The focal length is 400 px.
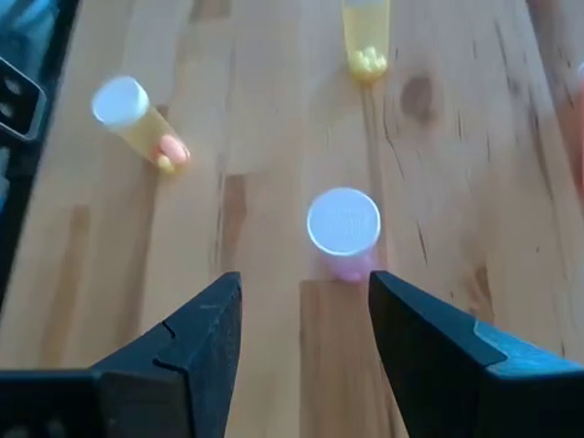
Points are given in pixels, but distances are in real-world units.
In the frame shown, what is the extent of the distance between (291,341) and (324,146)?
0.352 ft

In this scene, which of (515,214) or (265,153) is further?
(265,153)

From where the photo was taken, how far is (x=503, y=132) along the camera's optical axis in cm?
20.8

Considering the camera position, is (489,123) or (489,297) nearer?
(489,297)

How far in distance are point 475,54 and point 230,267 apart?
0.182 m

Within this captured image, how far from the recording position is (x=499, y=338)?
0.230 feet

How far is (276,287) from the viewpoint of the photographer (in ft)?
0.663

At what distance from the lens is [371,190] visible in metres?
0.211

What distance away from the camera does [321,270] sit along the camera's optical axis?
20.1 cm

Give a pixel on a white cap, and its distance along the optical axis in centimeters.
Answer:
(342, 231), 14.9 centimeters

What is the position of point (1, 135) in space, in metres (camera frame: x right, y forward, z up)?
(-0.187, 0.243, 0.054)

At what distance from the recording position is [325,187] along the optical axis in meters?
0.216

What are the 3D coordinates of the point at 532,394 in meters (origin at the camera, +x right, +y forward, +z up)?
(0.031, 0.052, -0.023)

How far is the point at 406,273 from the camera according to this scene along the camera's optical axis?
0.634 feet

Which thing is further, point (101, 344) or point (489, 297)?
point (101, 344)

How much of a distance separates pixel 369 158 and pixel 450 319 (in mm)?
149

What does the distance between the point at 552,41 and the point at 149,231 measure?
0.250 metres

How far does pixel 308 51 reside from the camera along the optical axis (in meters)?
0.250
